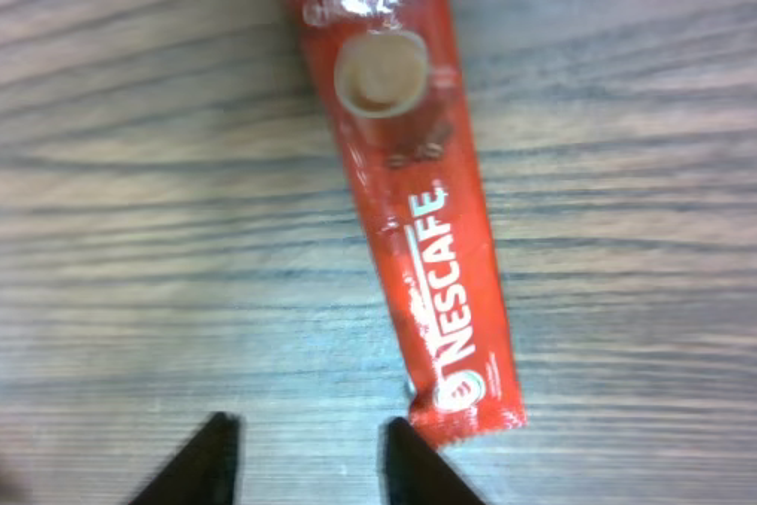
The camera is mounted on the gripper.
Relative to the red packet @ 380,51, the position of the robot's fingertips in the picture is lower.
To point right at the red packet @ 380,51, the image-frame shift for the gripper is up.
